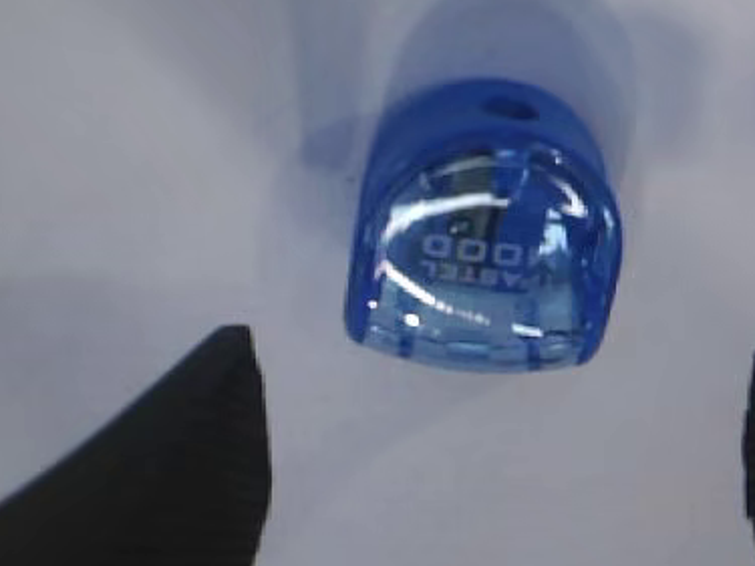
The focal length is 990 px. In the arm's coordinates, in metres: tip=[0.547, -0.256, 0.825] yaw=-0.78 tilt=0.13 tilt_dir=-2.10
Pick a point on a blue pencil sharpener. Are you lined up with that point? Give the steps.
Blue pencil sharpener: at (488, 250)
Where the gripper would land: (497, 283)
Error right in the picture ≈ -0.001 m
Error up in the picture ≈ 0.005 m
Picture right, in the arm's axes = (cos(yaw), sin(yaw)) = (cos(-0.78), sin(-0.78)) = (0.711, -0.703)
Picture up, in the arm's axes = (-sin(yaw), cos(yaw)) = (0.703, 0.711)
Move = error right · picture right + error up · picture up = -0.001 · (0.711, -0.703) + 0.005 · (0.703, 0.711) = (0.003, 0.004) m
Goal = tip + move = (0.547, -0.256) + (0.003, 0.004) = (0.550, -0.252) m
Distance to move = √(0.003² + 0.004²) = 0.005 m
Lined up (within 0.02 m)? 0.005 < 0.02, so yes
